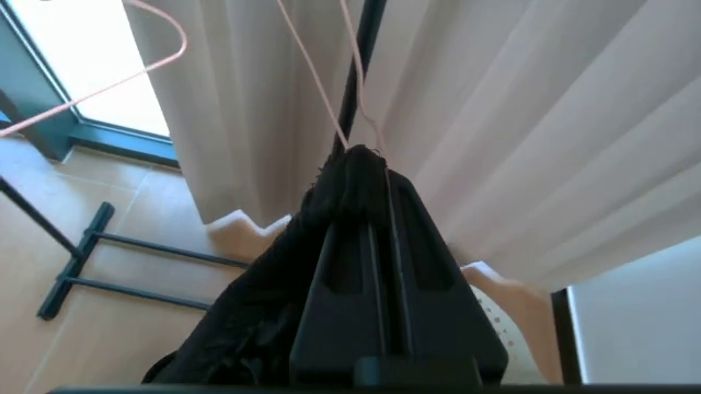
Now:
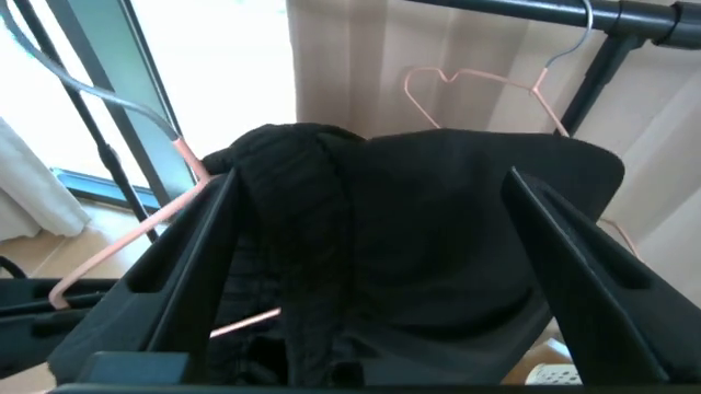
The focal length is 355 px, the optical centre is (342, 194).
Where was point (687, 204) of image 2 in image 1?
[543, 122]
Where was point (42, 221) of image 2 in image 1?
out of view
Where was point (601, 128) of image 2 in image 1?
[465, 33]
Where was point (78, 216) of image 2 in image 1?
out of view
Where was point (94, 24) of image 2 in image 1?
out of view
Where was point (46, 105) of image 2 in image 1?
out of view
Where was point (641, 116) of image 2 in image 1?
[501, 20]
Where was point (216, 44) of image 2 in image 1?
out of view
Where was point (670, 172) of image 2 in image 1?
[530, 87]
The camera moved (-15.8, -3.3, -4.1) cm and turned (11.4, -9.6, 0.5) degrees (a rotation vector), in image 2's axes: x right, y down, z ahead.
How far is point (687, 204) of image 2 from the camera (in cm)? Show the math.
In image 1: (543, 122)
Lens distortion: too large to triangulate
Estimated depth ~ 64.9 cm
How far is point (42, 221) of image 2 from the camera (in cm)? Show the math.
In image 1: out of view, so can't triangulate
Estimated depth ~ 135.1 cm
